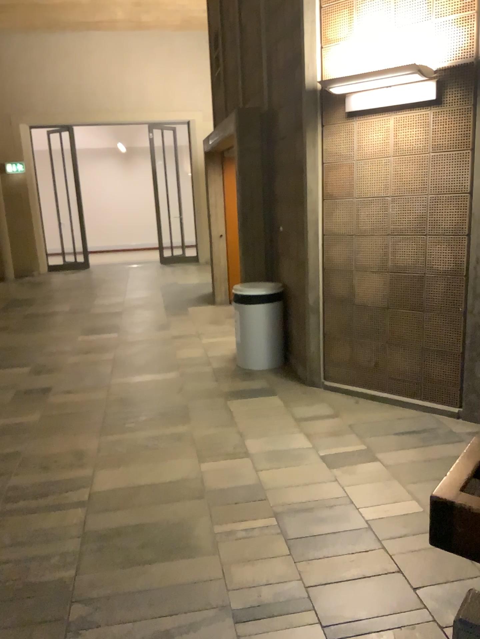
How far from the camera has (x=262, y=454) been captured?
3.19 metres

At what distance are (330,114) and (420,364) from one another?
183 centimetres

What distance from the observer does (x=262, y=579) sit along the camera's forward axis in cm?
216

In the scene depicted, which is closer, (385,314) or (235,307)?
(385,314)

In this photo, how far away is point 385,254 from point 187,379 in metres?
1.92

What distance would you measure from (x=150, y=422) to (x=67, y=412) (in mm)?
678

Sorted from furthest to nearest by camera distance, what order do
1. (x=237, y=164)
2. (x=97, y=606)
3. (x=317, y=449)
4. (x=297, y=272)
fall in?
(x=237, y=164) → (x=297, y=272) → (x=317, y=449) → (x=97, y=606)

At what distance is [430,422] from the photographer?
138 inches

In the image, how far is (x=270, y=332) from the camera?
184 inches

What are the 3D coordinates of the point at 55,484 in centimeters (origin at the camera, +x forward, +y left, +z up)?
(294, 101, -94)

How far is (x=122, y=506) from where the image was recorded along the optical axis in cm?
270

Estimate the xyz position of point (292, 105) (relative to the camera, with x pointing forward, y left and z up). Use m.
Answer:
(4.24, -0.42, 1.64)

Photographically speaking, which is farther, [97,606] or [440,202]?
[440,202]

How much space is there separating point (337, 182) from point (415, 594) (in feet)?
8.69

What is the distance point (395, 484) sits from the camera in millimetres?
2791

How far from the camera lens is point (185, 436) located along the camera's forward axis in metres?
3.46

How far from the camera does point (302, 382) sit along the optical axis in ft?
14.4

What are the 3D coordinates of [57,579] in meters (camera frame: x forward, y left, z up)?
(2.21, 0.75, -1.10)

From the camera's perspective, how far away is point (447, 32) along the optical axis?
10.3ft

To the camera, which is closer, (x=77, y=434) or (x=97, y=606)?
(x=97, y=606)

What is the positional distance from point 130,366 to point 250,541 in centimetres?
271

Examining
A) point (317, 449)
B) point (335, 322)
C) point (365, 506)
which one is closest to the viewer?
point (365, 506)

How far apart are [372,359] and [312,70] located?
6.82ft
